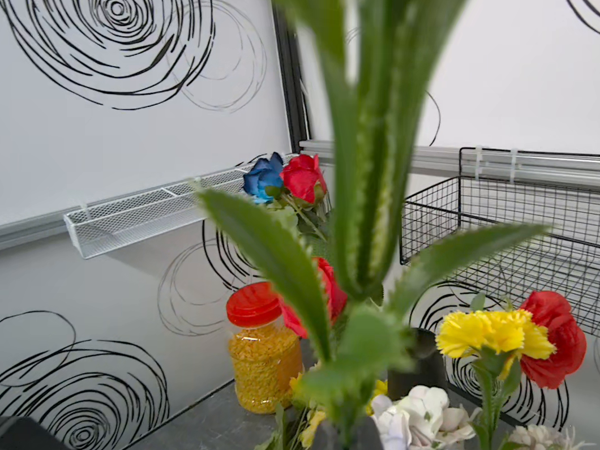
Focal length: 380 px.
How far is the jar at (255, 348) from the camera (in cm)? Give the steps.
True size ≈ 12.4 cm
Edge pixels: (229, 353), (299, 342)
Size in pixels = sqrt((299 - 229)^2 + (353 - 342)^2) = 71 px
Depth = focal length * true size / size in pixels = 380 * 12.4 / 71 = 66.4 cm
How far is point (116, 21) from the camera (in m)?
0.618
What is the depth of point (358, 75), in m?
0.081
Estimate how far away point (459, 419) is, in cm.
25.8
